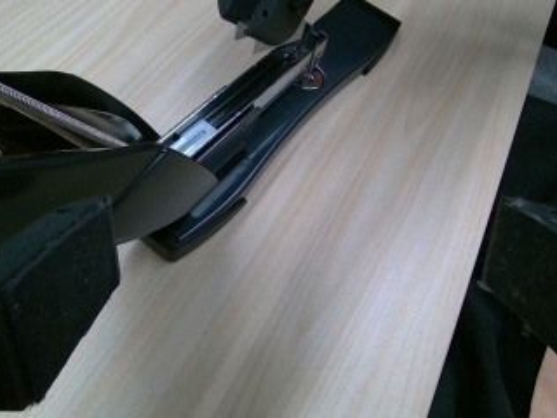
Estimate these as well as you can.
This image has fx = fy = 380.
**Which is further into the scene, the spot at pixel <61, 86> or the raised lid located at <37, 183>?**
spot at pixel <61, 86>

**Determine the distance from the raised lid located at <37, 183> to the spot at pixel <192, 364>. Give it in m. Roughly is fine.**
0.12

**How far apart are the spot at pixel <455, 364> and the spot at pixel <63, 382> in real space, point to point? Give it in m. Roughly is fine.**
0.19

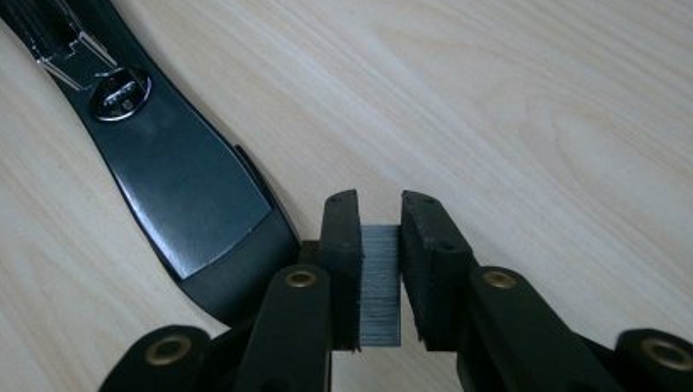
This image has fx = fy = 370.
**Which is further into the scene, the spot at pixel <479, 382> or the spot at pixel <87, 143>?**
spot at pixel <87, 143>

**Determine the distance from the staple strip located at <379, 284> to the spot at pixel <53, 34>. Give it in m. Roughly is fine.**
0.14

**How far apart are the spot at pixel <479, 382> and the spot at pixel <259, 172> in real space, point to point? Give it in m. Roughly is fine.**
0.11

